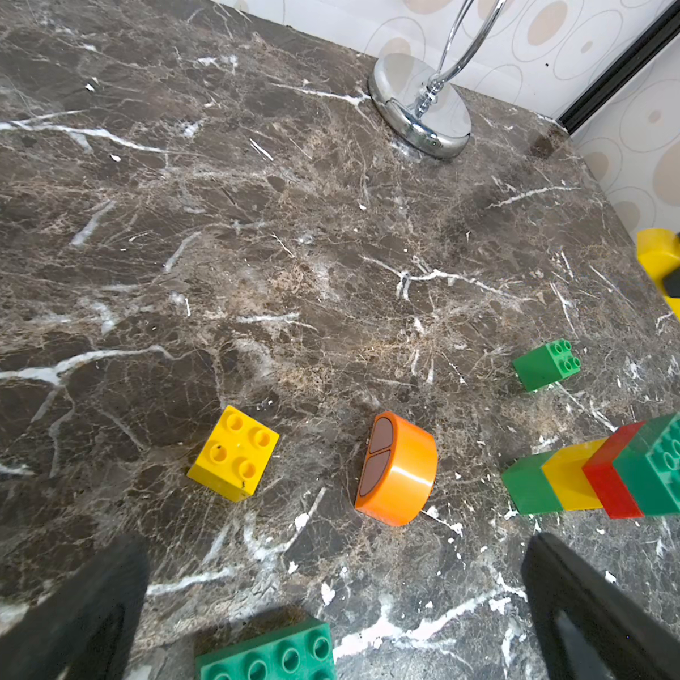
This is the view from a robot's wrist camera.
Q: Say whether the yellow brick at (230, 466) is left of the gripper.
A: Yes.
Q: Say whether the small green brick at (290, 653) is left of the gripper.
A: Yes.
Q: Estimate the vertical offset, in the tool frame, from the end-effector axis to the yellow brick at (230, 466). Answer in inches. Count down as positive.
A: 1.8
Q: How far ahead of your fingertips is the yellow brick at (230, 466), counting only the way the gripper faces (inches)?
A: 3.0
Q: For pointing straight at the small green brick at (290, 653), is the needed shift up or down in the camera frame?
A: down
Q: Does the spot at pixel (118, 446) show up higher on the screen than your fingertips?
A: Yes.
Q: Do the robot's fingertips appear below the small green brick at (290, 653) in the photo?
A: No.
